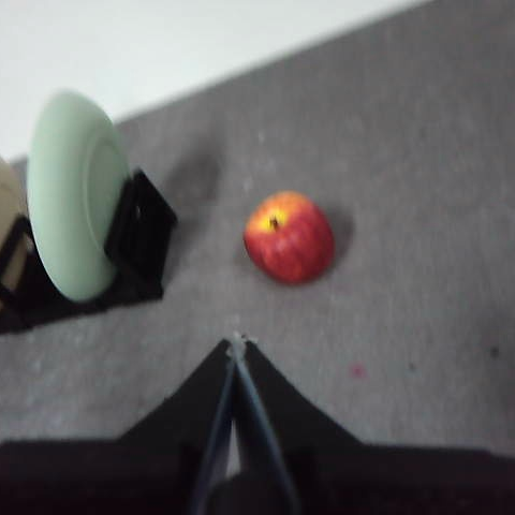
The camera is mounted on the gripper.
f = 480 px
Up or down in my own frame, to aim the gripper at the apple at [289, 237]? down
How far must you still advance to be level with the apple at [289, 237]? 24.0 cm
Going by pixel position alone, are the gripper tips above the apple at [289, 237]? no
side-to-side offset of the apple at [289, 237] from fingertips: right: 3.8 cm
